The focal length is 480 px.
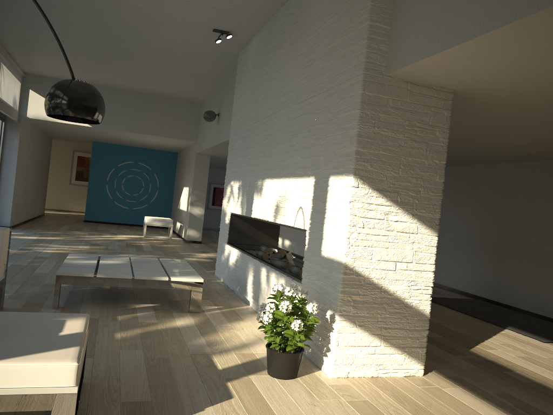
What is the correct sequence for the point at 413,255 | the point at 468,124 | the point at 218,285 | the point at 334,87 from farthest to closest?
the point at 218,285 → the point at 468,124 → the point at 334,87 → the point at 413,255

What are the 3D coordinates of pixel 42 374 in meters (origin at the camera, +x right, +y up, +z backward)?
(-0.88, -0.65, -1.80)

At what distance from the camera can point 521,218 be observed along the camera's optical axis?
625 cm

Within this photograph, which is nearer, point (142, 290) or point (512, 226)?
point (142, 290)

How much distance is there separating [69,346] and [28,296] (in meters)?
2.62

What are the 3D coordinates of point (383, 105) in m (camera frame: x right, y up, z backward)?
(0.69, 0.62, -3.09)

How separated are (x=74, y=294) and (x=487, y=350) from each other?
376 cm

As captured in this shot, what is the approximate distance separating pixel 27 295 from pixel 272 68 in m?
3.18

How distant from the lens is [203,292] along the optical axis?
528 cm

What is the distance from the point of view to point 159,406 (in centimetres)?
236

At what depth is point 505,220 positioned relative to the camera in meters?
6.49

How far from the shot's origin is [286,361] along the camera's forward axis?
288 cm

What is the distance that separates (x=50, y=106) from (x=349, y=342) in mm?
2191

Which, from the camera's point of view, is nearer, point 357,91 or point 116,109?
point 357,91

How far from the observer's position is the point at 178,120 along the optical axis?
33.6 feet

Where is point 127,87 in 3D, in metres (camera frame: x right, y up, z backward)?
(-3.01, 2.29, -9.65)

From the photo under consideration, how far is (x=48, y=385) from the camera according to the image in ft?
5.92

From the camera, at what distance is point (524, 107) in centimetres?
353

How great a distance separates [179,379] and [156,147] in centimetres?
1058

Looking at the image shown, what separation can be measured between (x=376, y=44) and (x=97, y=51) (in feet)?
18.0

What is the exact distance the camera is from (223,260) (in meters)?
6.15

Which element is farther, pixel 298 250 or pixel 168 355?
pixel 298 250

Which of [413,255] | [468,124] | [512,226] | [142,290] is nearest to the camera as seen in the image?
[413,255]
